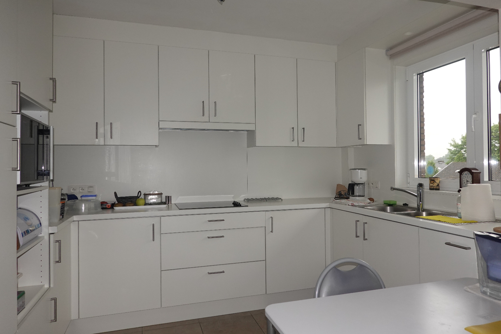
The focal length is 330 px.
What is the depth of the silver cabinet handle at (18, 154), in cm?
141.3
